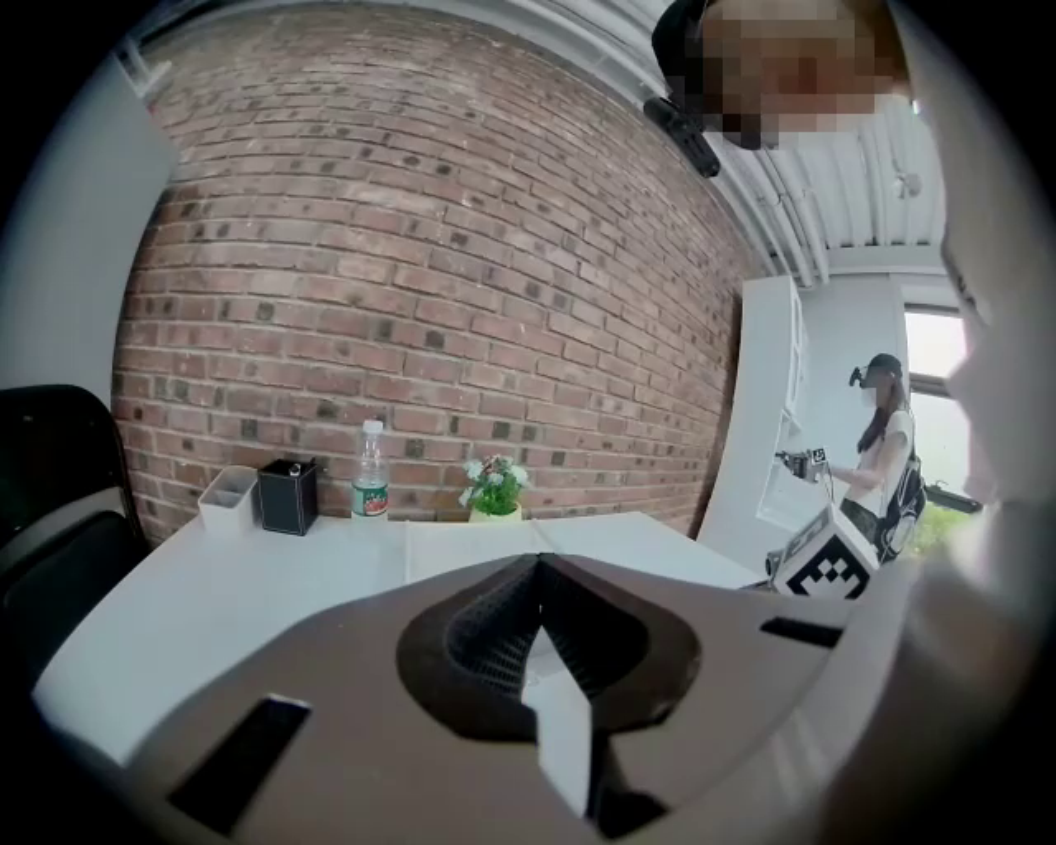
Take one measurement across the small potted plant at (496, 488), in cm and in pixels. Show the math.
Actual span ≈ 11.0 cm
Edge pixels: (466, 488), (522, 488)
Span in pixels = 522 − 466 = 56 px
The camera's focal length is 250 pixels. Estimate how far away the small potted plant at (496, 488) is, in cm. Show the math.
Distance from the camera = focal length × actual span / span in pixels = 250 × 11.0 / 56 = 49.1 cm
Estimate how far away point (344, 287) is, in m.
0.386
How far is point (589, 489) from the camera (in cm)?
74.2
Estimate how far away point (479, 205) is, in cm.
46.5
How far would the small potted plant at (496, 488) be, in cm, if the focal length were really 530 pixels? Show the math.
Distance from the camera = focal length × actual span / span in pixels = 530 × 11.0 / 56 = 104.1 cm
